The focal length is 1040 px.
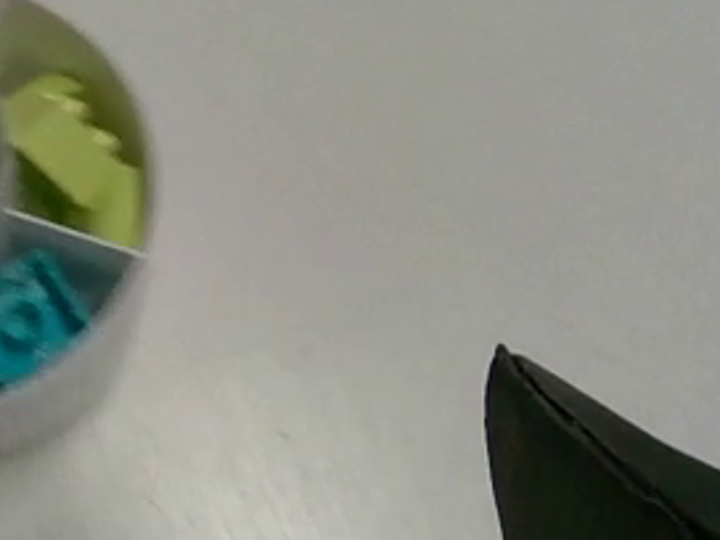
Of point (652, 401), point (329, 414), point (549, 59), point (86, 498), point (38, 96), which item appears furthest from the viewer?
point (549, 59)

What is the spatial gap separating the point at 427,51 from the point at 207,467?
21.1cm

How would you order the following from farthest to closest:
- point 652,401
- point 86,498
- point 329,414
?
1. point 652,401
2. point 329,414
3. point 86,498

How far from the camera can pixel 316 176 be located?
1.429 ft

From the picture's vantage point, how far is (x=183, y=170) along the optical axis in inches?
16.64

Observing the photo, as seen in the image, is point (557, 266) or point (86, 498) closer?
point (86, 498)

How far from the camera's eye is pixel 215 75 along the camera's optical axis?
0.442 m

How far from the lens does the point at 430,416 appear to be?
409 millimetres

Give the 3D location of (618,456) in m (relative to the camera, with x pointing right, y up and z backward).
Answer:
(0.026, -0.019, -0.108)

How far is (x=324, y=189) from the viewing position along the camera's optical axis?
1.425ft

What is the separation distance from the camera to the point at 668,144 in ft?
1.578

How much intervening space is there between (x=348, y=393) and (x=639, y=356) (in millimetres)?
124

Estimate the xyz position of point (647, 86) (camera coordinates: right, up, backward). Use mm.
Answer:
(130, 85, -490)

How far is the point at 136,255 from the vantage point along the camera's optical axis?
0.306 metres

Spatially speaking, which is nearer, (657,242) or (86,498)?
(86,498)

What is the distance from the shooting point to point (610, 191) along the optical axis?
46.5 centimetres

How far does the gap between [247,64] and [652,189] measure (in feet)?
0.609

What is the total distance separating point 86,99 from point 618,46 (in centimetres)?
26.3

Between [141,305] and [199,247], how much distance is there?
0.034 m

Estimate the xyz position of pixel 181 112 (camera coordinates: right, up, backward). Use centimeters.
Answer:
(-7.6, 6.6, -43.2)

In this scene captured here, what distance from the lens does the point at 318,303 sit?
0.416 meters

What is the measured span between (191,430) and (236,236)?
0.081 metres

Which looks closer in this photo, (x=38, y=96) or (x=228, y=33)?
(x=38, y=96)
